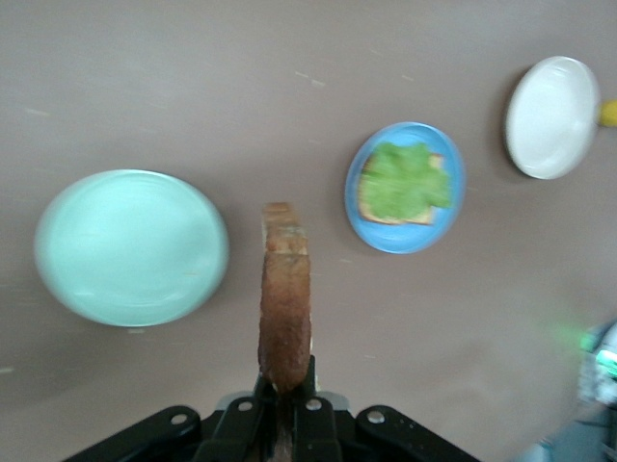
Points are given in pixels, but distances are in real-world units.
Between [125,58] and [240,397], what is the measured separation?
0.433 m

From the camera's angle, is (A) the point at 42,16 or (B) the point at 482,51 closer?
(A) the point at 42,16

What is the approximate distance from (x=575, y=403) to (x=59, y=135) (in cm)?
118.3

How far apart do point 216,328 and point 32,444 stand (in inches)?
10.92

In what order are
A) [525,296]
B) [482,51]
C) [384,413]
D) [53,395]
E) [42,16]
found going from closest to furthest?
[384,413] < [42,16] < [53,395] < [482,51] < [525,296]

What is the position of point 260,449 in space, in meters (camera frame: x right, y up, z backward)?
(-0.016, -0.066, -0.115)

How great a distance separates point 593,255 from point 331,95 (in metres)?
0.678

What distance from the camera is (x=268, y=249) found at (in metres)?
0.137

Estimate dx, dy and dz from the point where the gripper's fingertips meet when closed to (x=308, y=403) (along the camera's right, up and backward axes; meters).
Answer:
(0.009, 0.009, 0.046)

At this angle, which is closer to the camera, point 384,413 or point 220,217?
point 384,413

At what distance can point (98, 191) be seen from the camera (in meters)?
0.428

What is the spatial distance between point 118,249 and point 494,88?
608mm

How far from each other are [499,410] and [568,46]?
733 mm

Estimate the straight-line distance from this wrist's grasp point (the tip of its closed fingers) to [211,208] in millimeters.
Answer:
352

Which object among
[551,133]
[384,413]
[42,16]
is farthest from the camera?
[551,133]

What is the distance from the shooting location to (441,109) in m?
0.575

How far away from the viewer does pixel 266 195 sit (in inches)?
20.30

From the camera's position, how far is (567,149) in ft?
2.206

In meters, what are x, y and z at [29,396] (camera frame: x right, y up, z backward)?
(-0.364, -0.208, -0.478)

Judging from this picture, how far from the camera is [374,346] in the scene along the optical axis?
0.651 metres

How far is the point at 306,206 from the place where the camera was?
541 millimetres

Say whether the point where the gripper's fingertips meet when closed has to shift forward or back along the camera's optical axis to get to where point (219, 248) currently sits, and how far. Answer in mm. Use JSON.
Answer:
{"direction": "forward", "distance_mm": 336}

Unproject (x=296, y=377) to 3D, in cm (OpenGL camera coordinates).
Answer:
(-0.5, -4.9, -12.8)

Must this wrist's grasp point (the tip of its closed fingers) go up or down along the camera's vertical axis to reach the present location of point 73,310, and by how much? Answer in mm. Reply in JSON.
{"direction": "down", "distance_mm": 33}

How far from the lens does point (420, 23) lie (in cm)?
52.8

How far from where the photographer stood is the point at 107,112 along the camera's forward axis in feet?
1.402
